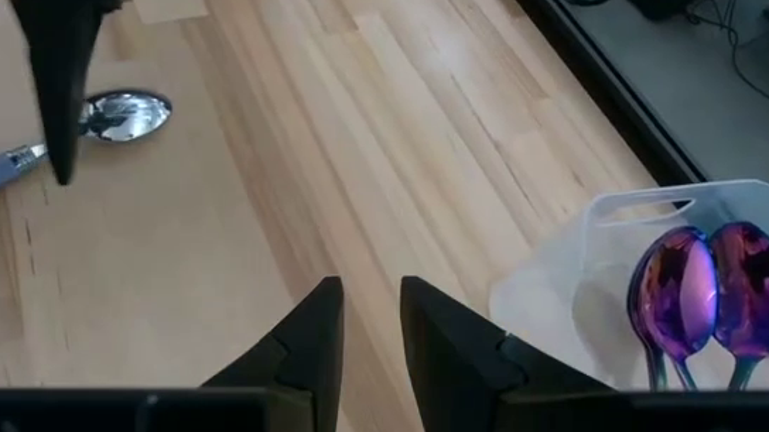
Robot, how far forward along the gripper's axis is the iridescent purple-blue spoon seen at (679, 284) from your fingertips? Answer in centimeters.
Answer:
The iridescent purple-blue spoon seen at (679, 284): 11 cm.
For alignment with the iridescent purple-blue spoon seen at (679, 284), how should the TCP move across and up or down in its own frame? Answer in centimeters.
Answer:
It's 16 cm right and 6 cm down.
